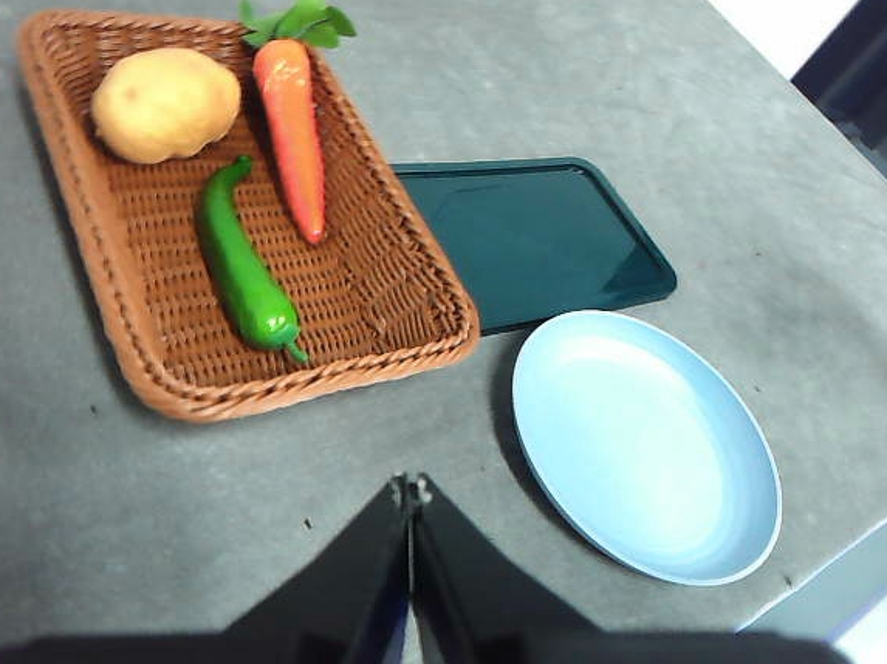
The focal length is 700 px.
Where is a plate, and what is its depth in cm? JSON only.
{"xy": [644, 448], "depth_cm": 47.6}
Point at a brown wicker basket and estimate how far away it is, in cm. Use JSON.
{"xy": [387, 311], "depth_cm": 43.8}
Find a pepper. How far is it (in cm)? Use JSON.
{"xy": [256, 304], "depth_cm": 37.6}
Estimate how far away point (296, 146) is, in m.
0.45
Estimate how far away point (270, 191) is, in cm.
47.2
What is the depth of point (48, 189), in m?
0.42
